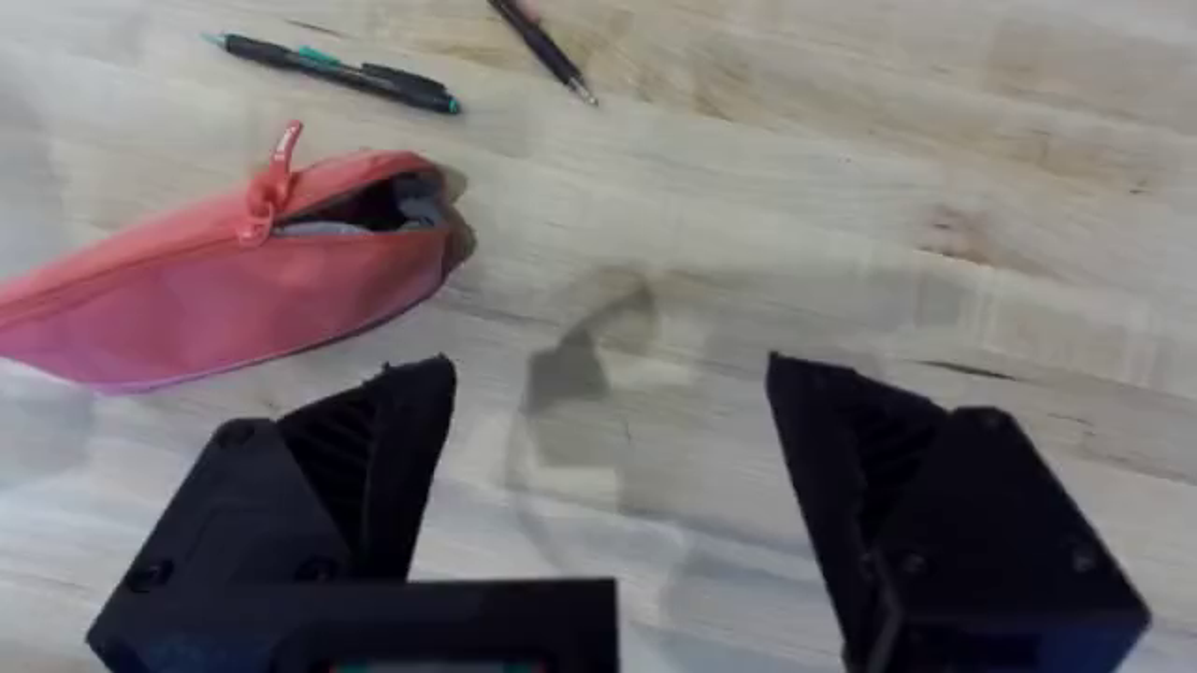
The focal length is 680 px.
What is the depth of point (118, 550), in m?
0.390
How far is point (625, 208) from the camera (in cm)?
37.7
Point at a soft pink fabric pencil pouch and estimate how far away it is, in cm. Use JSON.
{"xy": [268, 270], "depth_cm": 30.4}
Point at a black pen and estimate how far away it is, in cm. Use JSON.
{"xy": [404, 86], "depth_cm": 37.3}
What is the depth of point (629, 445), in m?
0.380
